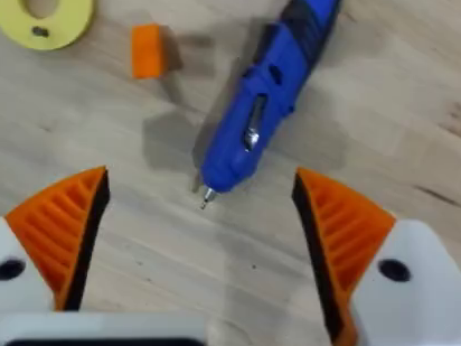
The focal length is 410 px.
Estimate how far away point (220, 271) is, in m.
0.430
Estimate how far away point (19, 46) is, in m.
0.371
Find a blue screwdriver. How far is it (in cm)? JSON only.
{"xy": [267, 82], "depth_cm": 33.9}
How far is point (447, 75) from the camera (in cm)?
37.6
